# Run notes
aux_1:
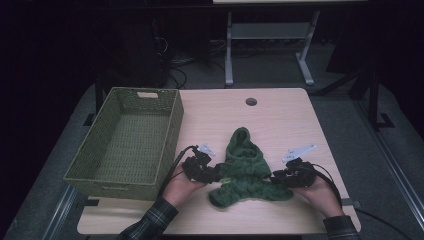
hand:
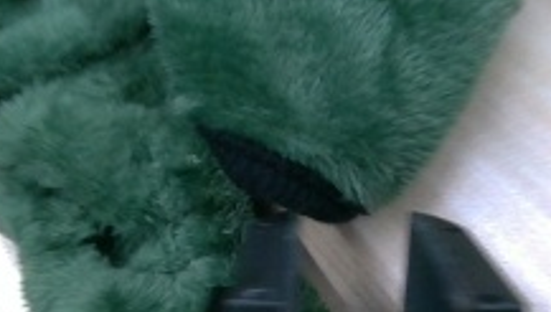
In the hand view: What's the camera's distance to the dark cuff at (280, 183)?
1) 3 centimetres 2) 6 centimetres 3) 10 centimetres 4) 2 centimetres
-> 3
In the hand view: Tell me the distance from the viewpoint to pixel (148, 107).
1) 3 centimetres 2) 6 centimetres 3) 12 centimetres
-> 3
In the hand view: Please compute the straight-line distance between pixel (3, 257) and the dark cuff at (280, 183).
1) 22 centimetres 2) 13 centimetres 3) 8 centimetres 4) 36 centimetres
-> 3
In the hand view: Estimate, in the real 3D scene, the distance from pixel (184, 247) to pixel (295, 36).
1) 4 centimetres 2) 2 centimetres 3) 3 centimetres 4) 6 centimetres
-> 1
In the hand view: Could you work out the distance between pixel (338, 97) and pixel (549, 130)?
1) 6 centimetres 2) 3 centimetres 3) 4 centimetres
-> 1
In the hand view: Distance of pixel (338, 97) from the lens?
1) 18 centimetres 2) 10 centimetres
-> 2
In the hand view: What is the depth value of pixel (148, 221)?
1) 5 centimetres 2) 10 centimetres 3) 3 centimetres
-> 2
